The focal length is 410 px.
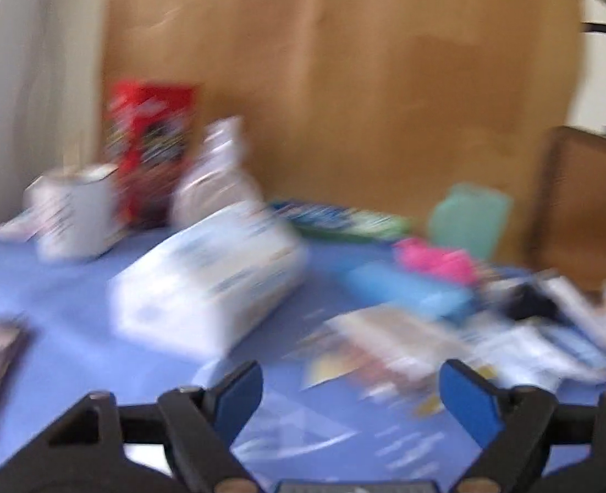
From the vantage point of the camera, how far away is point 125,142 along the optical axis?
466 mm

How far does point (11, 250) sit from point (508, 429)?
18.91 inches

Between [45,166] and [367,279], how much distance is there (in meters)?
0.64

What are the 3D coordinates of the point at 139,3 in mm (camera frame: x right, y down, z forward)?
(-277, -393, 542)

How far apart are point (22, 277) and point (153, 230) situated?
0.20 meters

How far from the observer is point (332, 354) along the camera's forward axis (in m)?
0.28

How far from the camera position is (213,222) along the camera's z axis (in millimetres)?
296

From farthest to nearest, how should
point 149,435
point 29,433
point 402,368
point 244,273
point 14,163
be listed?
point 14,163 → point 244,273 → point 402,368 → point 29,433 → point 149,435

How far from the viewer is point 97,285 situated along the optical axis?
13.18 inches

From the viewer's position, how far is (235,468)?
6.5 cm

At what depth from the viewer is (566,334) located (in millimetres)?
306

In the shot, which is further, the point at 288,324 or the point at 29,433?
the point at 288,324

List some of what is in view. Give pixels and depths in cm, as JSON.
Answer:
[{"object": "red box", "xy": [150, 142], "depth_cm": 46.8}, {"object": "blue pouch", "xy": [408, 288], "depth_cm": 32.3}, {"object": "white mug", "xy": [73, 214], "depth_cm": 37.2}, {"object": "cardboard sheet", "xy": [348, 60], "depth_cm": 55.2}, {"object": "blue tablecloth", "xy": [73, 291], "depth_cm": 31.9}, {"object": "white tissue pack", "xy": [210, 280], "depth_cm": 26.0}]

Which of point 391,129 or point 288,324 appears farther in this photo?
point 391,129

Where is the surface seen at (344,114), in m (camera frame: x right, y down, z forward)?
(0.057, -0.195, 0.578)

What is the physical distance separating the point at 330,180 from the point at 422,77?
0.21m

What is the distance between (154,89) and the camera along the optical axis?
443mm

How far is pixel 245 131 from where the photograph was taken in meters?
0.60
